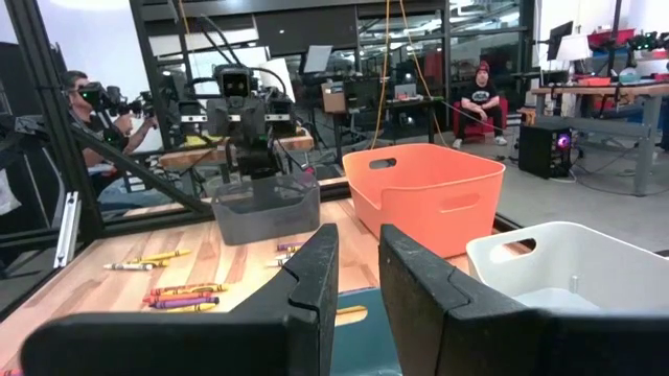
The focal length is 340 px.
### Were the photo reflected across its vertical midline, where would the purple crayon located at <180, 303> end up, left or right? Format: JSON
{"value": "right"}

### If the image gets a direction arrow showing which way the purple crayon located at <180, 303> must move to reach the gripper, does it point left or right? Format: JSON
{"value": "right"}

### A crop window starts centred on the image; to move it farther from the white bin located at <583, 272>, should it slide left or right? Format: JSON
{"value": "left"}

